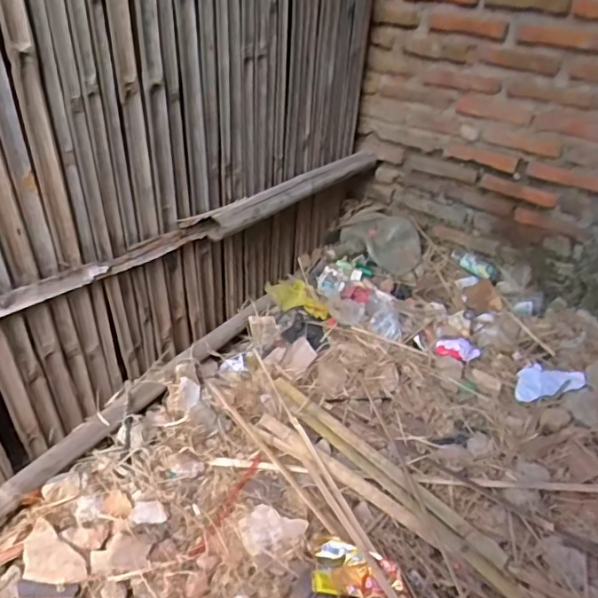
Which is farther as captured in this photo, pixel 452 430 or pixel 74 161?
pixel 452 430

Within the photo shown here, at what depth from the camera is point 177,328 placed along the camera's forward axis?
120.6 centimetres

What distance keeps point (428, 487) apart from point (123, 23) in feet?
3.167

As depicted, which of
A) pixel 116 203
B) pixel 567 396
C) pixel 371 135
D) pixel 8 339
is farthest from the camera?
pixel 371 135

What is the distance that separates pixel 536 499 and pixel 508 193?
3.105 ft

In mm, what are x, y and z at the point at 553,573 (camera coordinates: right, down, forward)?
(413, 446, 874)

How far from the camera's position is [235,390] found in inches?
46.85

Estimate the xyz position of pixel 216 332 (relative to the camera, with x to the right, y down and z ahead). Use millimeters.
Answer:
(-197, 79, 1276)

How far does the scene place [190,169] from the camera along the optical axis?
110.1cm

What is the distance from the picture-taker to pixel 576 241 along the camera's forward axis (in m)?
1.523

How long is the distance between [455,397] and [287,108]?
2.603 ft

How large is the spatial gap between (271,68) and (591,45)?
83.0cm

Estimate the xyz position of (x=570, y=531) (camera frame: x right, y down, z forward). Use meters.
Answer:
(0.472, 0.404, 0.935)

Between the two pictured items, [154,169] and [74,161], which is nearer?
[74,161]

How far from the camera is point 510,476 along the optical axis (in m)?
1.027

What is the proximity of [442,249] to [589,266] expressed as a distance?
41.3 cm

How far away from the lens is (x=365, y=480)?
39.34 inches

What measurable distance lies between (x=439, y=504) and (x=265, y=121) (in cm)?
90.6

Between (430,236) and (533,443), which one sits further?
(430,236)

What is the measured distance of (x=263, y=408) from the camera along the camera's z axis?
116.5 cm

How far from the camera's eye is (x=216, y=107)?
43.52 inches

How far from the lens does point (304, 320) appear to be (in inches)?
55.33

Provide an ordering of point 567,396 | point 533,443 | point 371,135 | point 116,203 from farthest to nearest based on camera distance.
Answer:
point 371,135 > point 567,396 > point 533,443 > point 116,203
